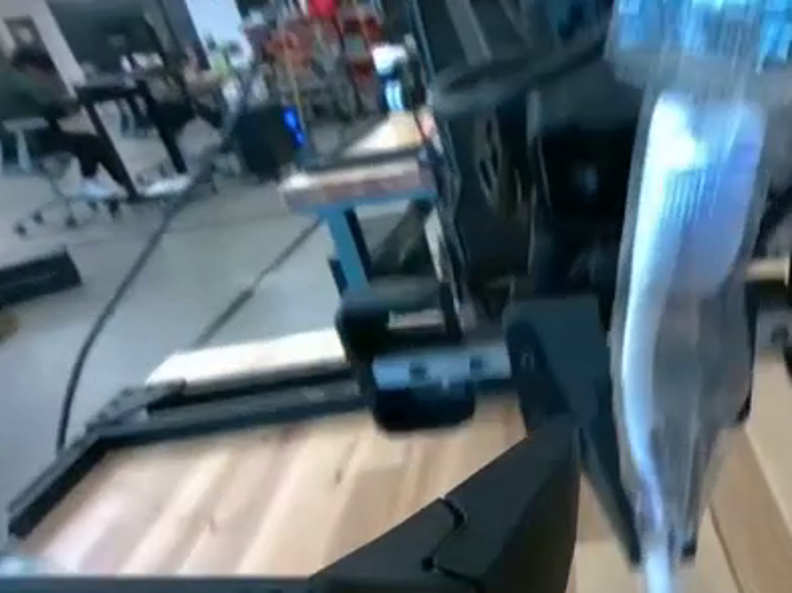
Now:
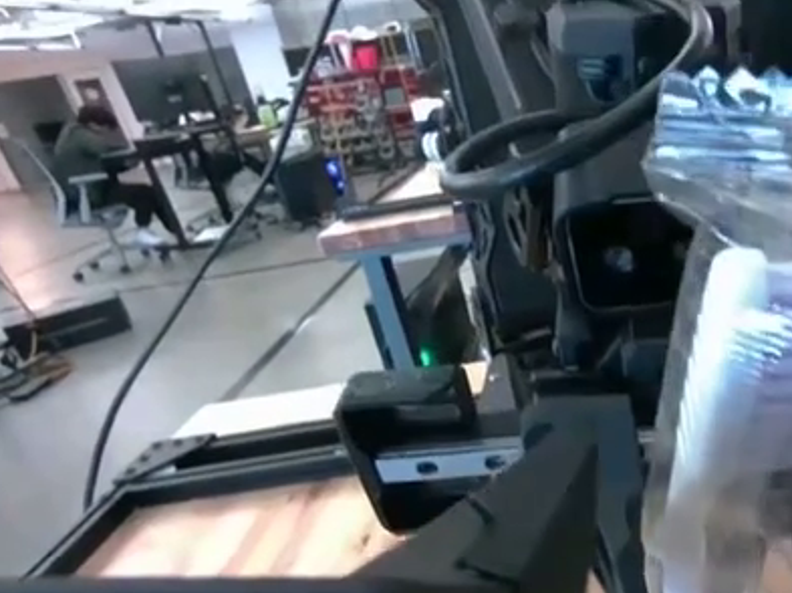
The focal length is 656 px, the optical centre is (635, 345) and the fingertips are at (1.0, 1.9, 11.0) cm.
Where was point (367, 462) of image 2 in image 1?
[365, 369]
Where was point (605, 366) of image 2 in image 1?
[574, 276]
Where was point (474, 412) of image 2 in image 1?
[457, 325]
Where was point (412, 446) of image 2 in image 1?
[404, 353]
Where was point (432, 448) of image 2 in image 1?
[422, 354]
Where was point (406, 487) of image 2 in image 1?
[399, 393]
